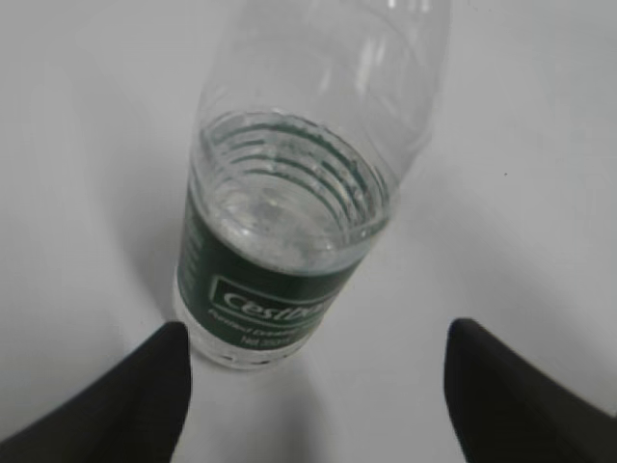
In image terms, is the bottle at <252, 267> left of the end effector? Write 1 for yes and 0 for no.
1

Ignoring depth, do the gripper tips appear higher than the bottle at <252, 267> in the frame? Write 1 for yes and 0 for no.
0

